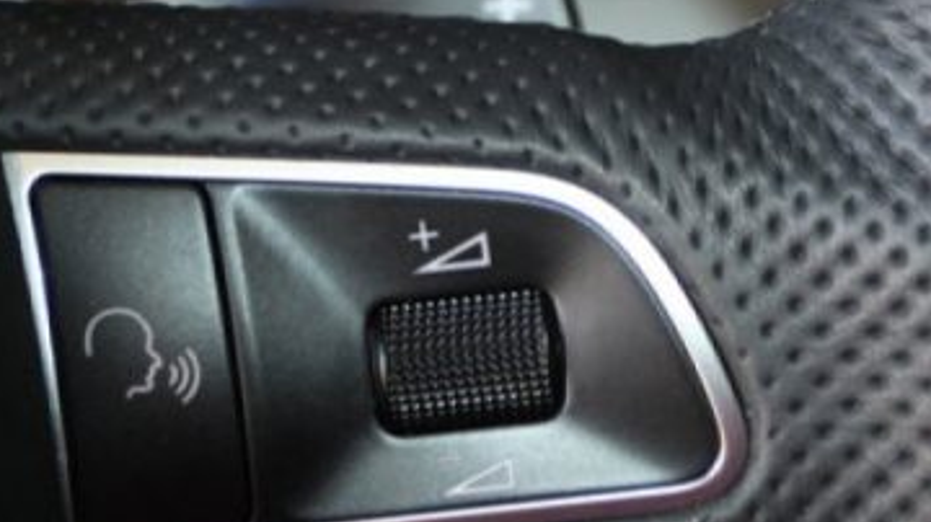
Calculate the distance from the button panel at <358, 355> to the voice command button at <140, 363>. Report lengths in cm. 1.7
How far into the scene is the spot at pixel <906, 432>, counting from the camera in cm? 32.6
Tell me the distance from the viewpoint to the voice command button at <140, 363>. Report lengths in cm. 33.2
